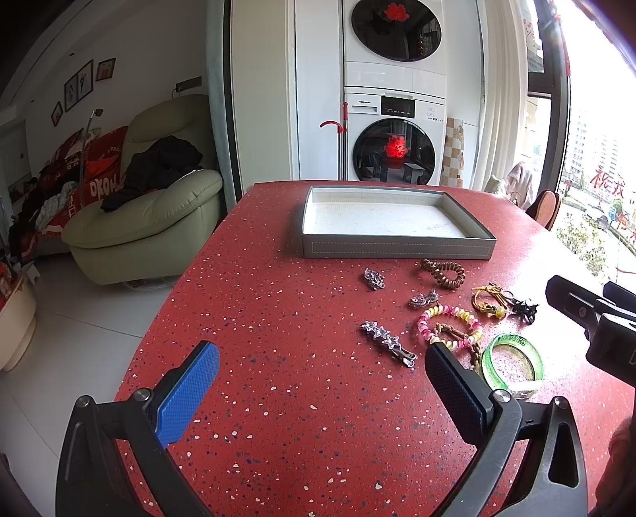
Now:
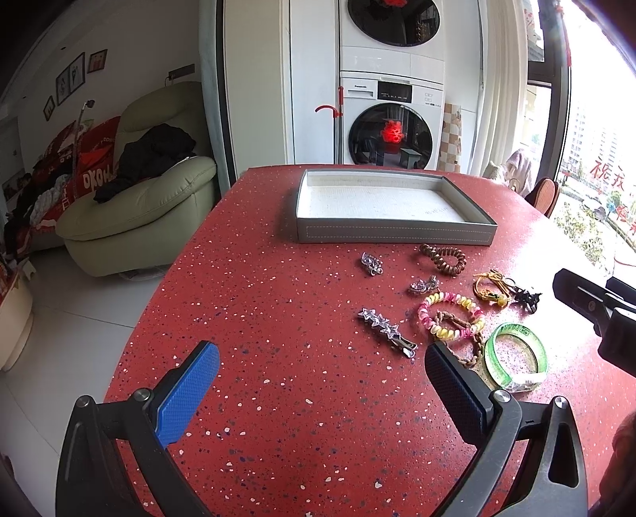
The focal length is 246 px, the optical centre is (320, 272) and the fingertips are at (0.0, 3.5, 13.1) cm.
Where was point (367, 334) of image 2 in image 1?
[368, 345]
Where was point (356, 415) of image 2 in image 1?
[358, 420]
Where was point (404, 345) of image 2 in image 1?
[404, 355]
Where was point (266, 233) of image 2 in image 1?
[273, 248]
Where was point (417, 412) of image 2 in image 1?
[416, 418]
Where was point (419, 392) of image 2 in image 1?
[418, 400]
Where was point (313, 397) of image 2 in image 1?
[317, 403]
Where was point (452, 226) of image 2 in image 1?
[453, 241]
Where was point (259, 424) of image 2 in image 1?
[266, 428]
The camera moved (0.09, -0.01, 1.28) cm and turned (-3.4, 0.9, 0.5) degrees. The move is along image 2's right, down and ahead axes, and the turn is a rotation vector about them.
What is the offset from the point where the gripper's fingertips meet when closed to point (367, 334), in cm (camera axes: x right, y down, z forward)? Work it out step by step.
In image 1: (368, 345)
Lens distortion: small
With the camera's turn undone = (368, 345) rotated by (3.4, -0.9, -0.5) degrees = (364, 329)
Parallax in y = 329 - 334 = -5 px, too small to triangulate
Estimated depth ≈ 20.4 cm
Right of the camera ≈ 4.0 cm
Down from the camera ≈ 5.4 cm
From the fingertips = (right, down, depth) - fingertips = (4.0, 5.4, 20.4) - (0.0, 3.5, 13.1) = (4.0, 1.9, 7.3) cm
Between the fingers? no
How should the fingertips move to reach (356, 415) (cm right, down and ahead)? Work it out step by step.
In image 1: (358, 420)
Lens distortion: too large to triangulate
Estimated depth ≈ 15.0 cm
Right of the camera ≈ 2.5 cm
Down from the camera ≈ 10.0 cm
From the fingertips = (right, down, depth) - fingertips = (2.5, 10.0, 15.0) - (0.0, 3.5, 13.1) = (2.5, 6.5, 1.9) cm
Between the fingers? no
